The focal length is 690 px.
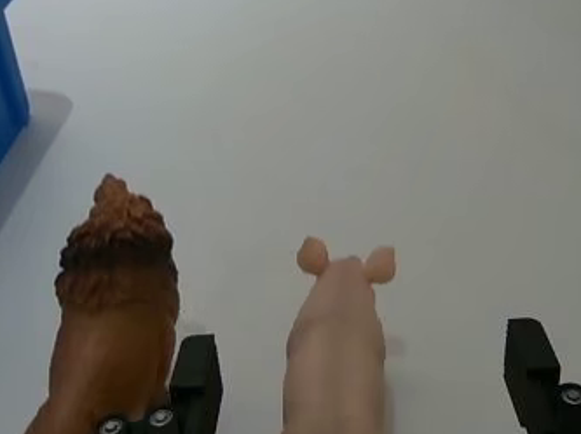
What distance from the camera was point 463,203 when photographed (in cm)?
29.3

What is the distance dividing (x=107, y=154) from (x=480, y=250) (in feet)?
0.556

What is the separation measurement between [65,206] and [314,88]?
13.7cm

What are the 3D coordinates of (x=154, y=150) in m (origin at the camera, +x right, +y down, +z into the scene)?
(-0.061, -0.031, 0.317)

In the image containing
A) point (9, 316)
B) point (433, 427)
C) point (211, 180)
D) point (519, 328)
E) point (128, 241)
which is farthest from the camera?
point (211, 180)

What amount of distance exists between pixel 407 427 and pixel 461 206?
0.349 ft

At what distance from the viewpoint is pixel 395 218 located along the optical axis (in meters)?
0.287

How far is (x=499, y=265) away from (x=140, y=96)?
0.193 m

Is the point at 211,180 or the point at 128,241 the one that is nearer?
the point at 128,241

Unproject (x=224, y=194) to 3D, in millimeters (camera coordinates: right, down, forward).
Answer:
(-28, -10, 297)

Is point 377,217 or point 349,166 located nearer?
point 377,217

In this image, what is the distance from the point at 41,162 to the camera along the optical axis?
0.311 metres

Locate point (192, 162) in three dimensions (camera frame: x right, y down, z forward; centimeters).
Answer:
(-4.3, -2.5, 31.2)

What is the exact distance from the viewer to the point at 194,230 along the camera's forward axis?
0.283m

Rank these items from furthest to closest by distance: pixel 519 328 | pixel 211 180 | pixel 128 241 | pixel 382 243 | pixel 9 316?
pixel 211 180 > pixel 382 243 > pixel 9 316 > pixel 128 241 > pixel 519 328

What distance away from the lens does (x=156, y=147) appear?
0.319 metres

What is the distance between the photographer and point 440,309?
254mm

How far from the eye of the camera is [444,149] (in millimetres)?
319

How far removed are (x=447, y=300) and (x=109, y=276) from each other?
12.8 centimetres

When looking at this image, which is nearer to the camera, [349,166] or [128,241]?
[128,241]

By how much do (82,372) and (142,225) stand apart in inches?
1.58

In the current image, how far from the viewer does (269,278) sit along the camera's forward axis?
10.45 inches

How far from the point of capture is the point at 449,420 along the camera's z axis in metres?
0.223
